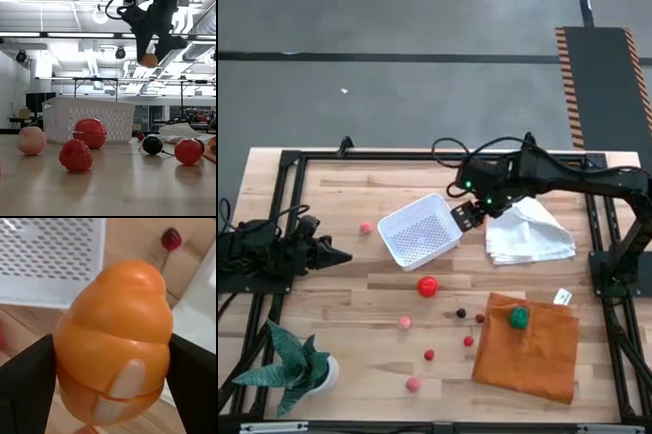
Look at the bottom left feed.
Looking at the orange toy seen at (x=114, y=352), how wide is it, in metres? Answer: 0.041 m
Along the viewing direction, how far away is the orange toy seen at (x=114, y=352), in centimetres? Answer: 8.1 cm
